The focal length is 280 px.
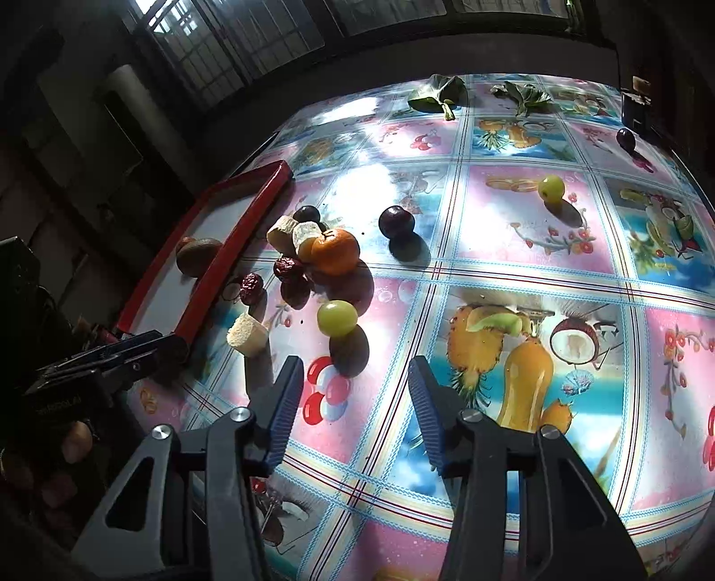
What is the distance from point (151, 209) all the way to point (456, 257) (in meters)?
1.86

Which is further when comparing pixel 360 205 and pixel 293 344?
pixel 360 205

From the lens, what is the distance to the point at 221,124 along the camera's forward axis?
146.6cm

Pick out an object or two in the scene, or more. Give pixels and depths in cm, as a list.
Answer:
- green grape (337, 317): 16.5 cm

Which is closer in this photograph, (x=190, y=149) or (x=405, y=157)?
(x=405, y=157)

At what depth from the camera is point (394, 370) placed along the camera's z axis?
0.497ft

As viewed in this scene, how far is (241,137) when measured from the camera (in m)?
1.50

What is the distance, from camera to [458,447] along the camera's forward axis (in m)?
0.07

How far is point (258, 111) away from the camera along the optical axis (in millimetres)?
1338

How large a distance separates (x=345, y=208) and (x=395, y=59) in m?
1.21

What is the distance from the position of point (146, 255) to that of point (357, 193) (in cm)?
175.9

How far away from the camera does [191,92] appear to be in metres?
1.40

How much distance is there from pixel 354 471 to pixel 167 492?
10.3cm

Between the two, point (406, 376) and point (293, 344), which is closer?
point (406, 376)

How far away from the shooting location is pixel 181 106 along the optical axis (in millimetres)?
1369

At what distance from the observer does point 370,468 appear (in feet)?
0.40

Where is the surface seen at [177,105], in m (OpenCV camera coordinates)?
(-1.293, -1.384, 1.331)

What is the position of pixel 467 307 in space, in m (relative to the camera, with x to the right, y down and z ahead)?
(0.068, 0.008, 0.156)
